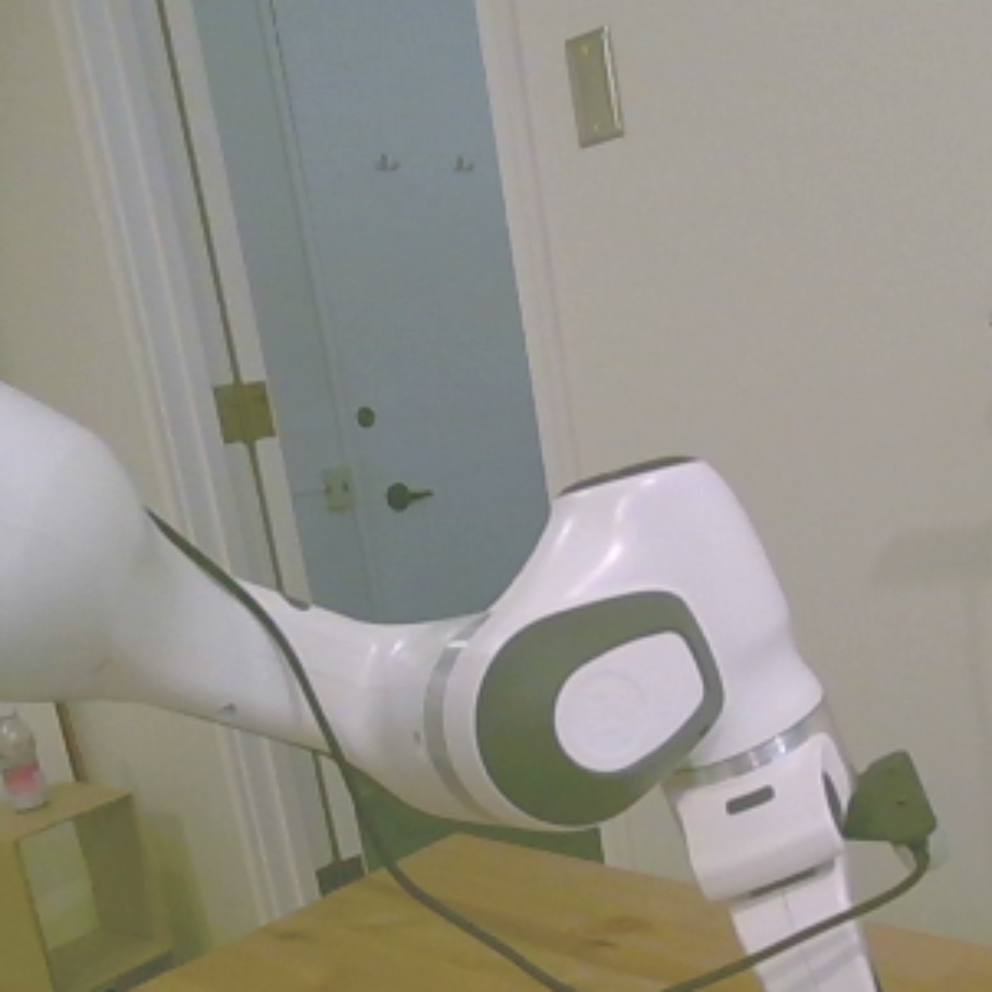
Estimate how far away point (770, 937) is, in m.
0.529
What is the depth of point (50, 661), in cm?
42.3
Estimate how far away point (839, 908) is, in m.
0.525
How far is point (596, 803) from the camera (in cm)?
51.0
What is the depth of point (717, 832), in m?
0.546
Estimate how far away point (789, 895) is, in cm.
53.2
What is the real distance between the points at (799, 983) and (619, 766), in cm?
11.8
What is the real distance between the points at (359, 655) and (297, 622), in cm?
3.3
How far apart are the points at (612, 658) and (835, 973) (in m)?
0.158
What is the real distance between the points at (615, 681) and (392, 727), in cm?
11.8
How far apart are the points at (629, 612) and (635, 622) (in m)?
0.005
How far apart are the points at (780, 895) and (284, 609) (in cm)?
24.6
